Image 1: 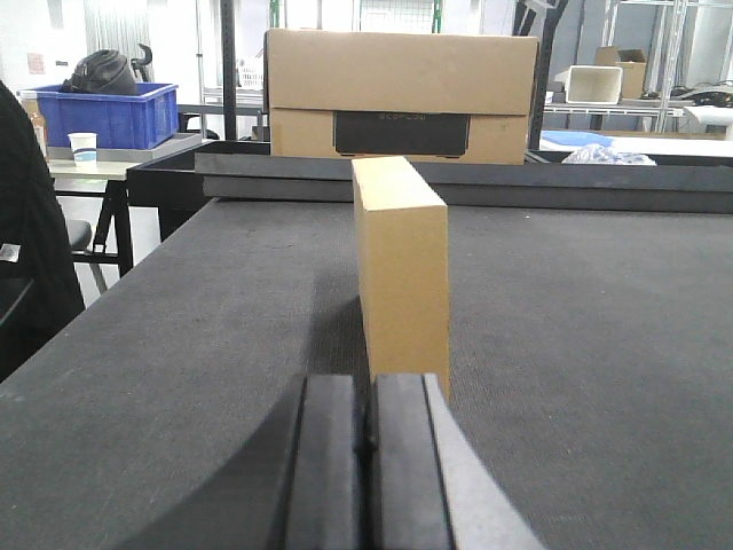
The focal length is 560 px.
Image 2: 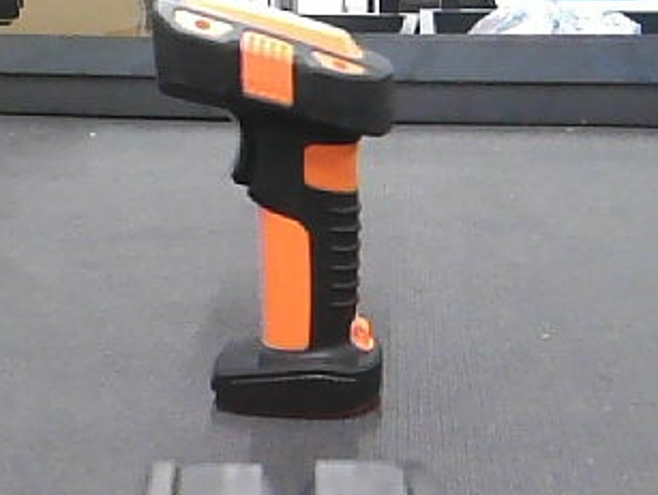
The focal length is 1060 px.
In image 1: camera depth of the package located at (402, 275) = 0.38 m
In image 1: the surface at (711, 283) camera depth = 0.70 m
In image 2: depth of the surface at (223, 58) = 0.42 m
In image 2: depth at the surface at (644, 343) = 0.55 m
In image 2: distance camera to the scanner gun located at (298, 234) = 0.46 m
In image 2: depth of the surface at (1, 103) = 1.03 m
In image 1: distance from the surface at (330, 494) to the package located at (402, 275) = 0.30 m
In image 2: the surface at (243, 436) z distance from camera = 0.46 m
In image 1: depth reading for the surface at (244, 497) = 0.08 m
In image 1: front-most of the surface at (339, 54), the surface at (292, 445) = The surface at (292, 445)
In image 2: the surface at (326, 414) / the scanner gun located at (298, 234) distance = 0.08 m
